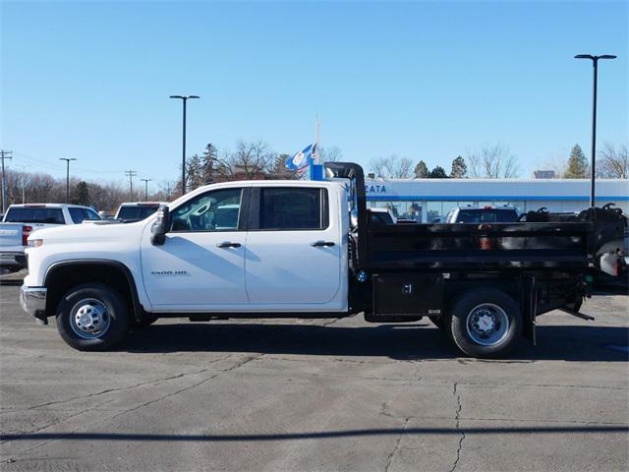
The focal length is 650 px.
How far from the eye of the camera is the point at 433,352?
27.0 ft

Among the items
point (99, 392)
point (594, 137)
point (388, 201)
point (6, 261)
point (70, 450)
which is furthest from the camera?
point (388, 201)

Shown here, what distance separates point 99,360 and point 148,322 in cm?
142

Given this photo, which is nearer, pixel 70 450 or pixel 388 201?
pixel 70 450

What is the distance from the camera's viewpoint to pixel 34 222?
619 inches

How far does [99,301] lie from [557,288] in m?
5.61

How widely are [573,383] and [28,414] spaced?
534 cm

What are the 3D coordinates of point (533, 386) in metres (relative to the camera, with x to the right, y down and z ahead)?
(2.24, 1.54, 6.63)

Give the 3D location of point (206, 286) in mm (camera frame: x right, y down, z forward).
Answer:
(-1281, 603, 7715)

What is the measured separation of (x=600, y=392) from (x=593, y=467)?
2058 mm

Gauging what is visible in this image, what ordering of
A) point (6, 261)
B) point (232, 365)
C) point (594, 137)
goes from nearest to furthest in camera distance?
point (232, 365) → point (6, 261) → point (594, 137)

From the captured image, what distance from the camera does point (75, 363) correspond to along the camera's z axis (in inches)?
294

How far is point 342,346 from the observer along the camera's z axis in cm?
860

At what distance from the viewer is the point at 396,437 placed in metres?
5.15

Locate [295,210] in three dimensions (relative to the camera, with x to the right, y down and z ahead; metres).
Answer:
(-0.23, -0.30, 7.82)

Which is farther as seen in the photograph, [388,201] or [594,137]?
[388,201]

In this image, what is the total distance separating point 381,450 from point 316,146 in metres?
17.5

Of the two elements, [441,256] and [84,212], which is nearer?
[441,256]

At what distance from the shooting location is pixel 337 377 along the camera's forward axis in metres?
6.98

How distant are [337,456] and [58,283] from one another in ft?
15.8

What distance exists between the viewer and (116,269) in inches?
310

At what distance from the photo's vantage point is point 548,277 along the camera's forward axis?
7938 mm

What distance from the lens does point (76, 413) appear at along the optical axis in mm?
5695
